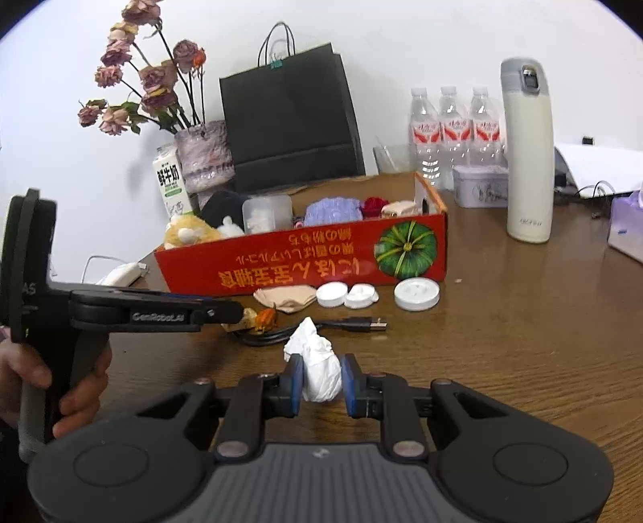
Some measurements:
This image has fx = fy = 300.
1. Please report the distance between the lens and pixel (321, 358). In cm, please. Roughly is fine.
About 13 centimetres
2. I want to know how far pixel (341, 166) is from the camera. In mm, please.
About 515 millimetres
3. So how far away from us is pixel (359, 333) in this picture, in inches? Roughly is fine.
About 9 inches
